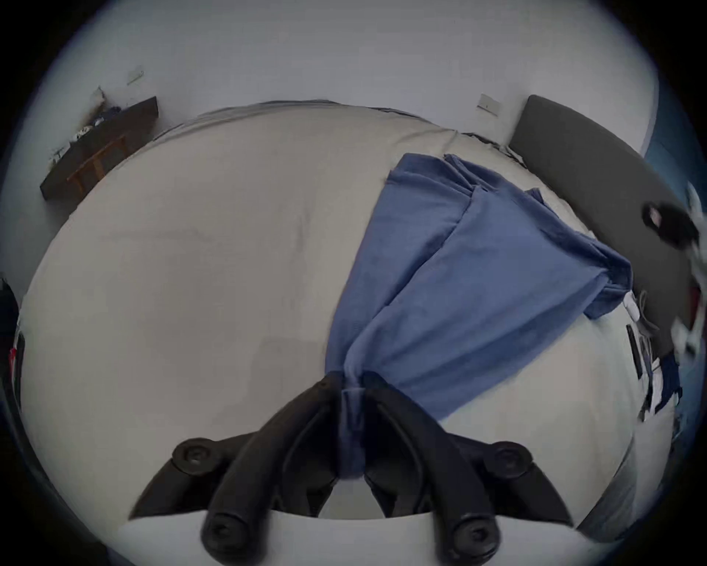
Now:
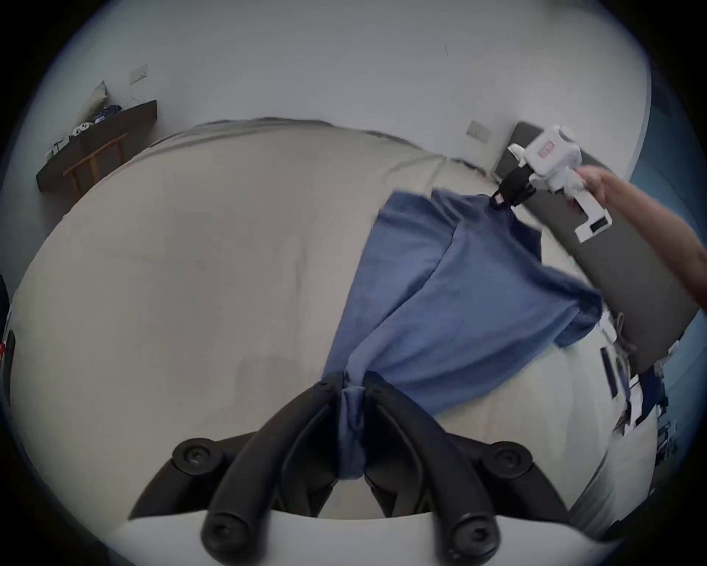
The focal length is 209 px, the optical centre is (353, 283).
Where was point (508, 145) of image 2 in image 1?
[521, 118]
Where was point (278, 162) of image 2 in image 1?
[281, 137]
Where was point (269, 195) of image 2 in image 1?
[271, 165]
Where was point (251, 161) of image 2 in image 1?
[253, 138]
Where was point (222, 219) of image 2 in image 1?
[221, 189]
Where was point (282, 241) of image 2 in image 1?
[283, 203]
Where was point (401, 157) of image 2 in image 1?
[410, 130]
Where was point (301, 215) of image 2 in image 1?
[304, 179]
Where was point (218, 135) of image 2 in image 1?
[221, 121]
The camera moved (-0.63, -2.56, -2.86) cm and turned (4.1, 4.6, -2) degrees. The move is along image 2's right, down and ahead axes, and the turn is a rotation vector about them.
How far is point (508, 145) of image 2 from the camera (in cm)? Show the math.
In image 1: (521, 118)
Lens distortion: too large to triangulate
Depth by eye: about 94.4 cm
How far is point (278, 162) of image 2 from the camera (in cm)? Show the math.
In image 1: (281, 137)
Lens distortion: too large to triangulate
Depth by eye: about 41.4 cm
